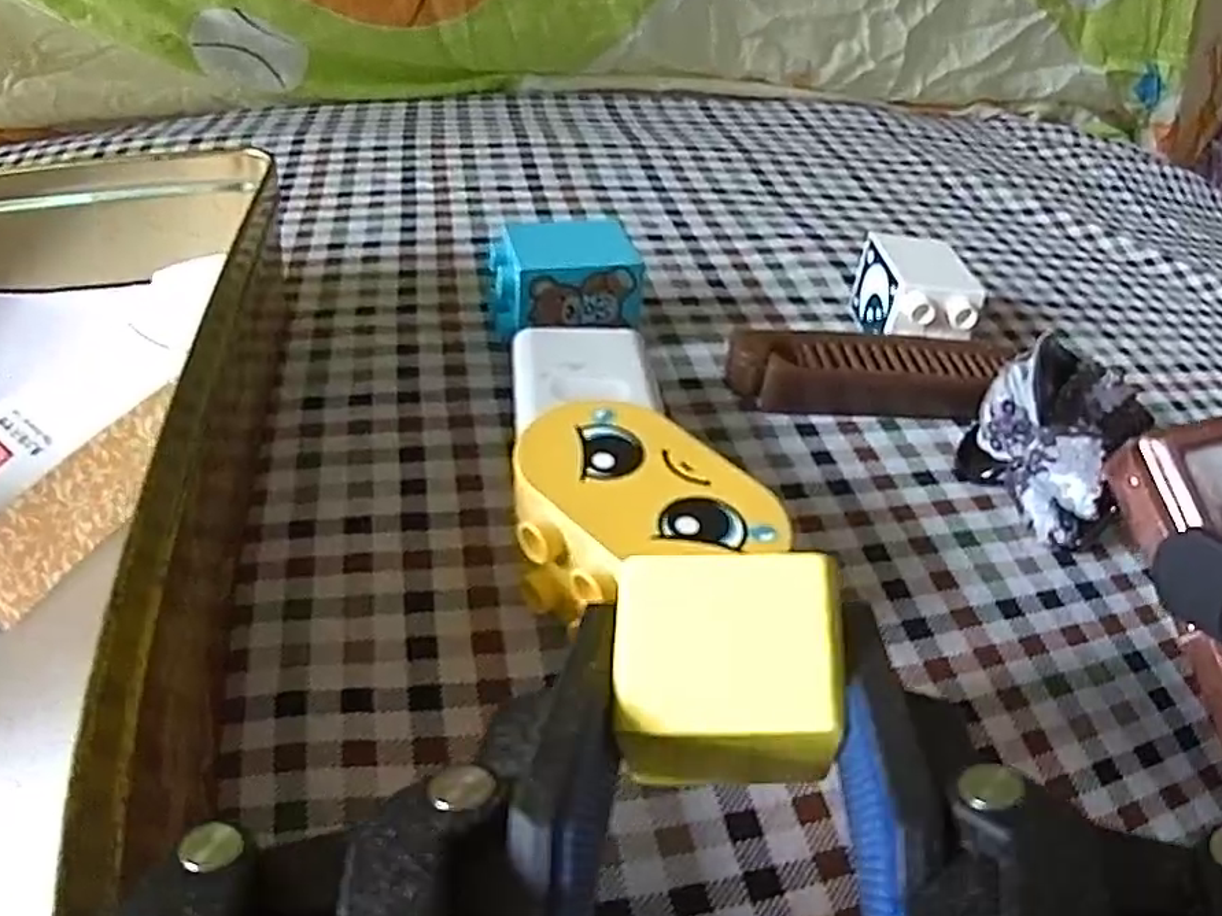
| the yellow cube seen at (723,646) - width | 0.028 meters |
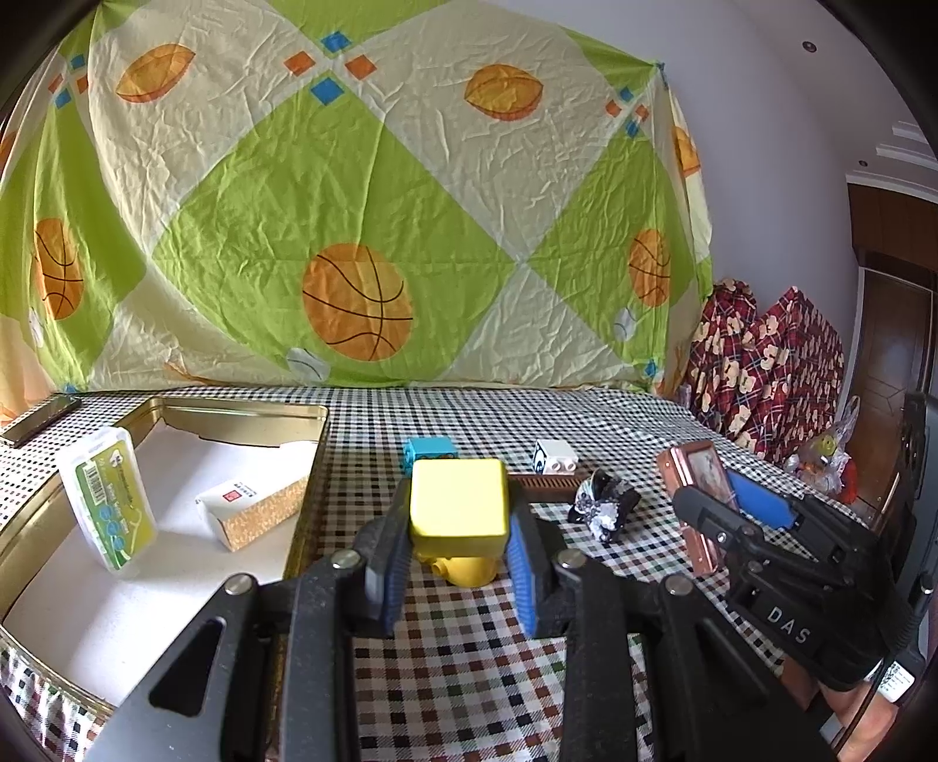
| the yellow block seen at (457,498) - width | 0.028 meters |
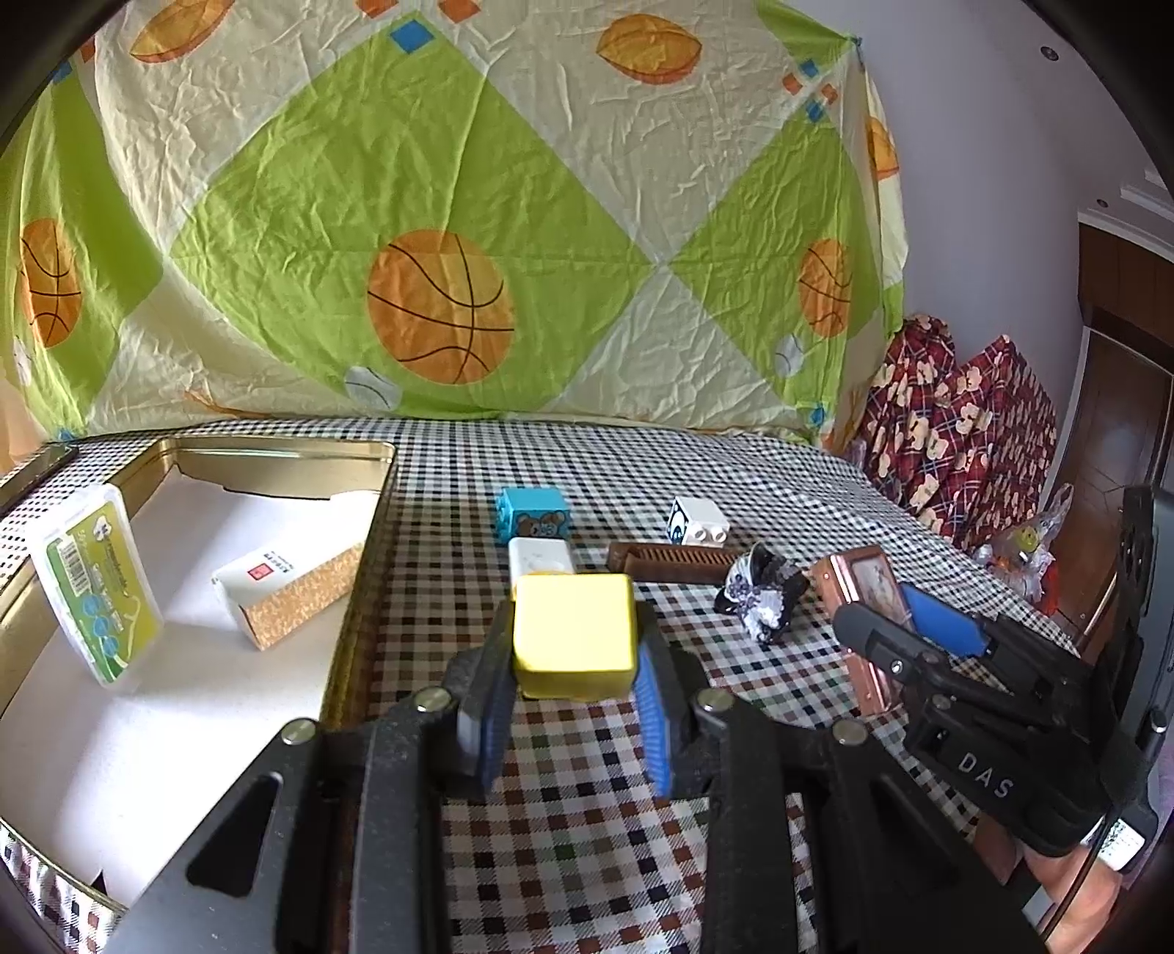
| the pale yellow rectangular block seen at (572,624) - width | 0.028 meters |
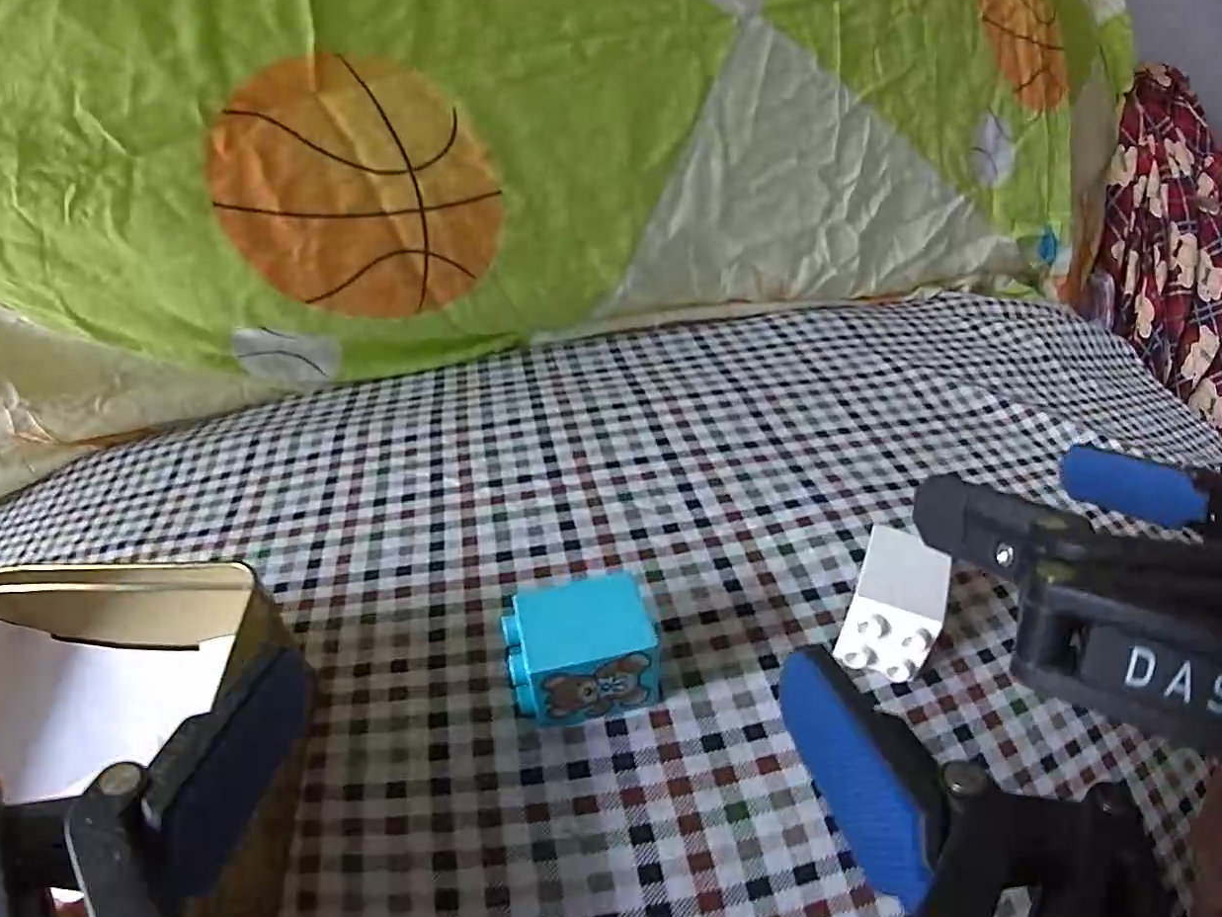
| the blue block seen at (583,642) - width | 0.043 meters |
